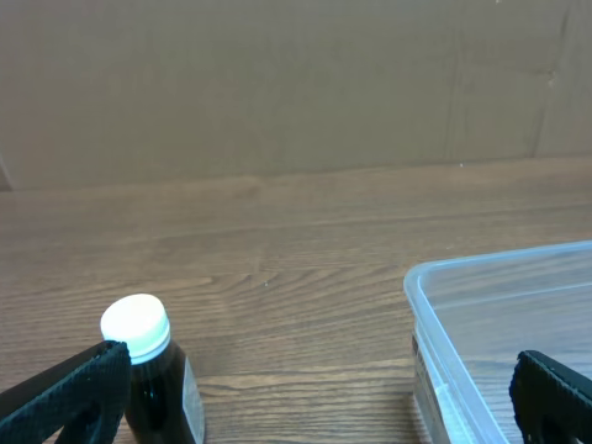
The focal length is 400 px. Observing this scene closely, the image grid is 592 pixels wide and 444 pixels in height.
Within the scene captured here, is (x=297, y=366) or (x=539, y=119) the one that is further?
(x=539, y=119)

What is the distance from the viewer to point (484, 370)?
28.2cm

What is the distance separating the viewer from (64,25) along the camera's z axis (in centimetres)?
52.3

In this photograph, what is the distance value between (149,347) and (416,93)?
50.6 cm

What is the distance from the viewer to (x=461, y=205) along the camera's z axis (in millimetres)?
499

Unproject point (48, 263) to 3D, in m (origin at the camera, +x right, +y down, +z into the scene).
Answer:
(-0.271, 0.045, 0.454)

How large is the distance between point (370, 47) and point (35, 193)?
542 mm

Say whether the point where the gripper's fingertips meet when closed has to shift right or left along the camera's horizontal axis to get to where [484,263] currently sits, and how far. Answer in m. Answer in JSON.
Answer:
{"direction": "right", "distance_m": 0.108}

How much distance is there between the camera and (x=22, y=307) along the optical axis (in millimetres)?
390

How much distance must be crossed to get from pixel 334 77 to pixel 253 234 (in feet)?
0.832

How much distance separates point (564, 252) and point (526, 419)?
0.194 metres

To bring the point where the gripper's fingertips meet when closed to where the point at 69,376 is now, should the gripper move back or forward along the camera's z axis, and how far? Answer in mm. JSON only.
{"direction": "back", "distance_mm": 18}

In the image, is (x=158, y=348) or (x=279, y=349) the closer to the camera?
(x=158, y=348)

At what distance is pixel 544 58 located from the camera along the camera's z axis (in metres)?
0.540

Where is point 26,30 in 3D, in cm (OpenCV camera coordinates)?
(-34.2, -24.4, 52.6)

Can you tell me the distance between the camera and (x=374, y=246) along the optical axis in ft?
1.430

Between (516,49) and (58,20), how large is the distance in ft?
1.984

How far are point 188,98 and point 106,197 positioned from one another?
186 mm

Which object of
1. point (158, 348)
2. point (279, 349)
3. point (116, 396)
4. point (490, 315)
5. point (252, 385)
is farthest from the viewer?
point (279, 349)

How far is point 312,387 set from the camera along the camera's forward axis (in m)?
0.284

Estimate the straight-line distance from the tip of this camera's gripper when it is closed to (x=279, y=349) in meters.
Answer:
0.233

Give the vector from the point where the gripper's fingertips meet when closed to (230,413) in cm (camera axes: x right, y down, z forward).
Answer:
(-4.9, 9.6, 17.8)

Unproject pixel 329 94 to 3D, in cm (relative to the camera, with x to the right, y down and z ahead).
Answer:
(4.9, -18.1, 56.7)

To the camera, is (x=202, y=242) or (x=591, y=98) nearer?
(x=202, y=242)

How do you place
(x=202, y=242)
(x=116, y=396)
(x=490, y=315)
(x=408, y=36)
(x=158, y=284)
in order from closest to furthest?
(x=116, y=396) < (x=490, y=315) < (x=158, y=284) < (x=202, y=242) < (x=408, y=36)

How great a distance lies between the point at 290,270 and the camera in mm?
407

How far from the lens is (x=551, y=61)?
1.778ft
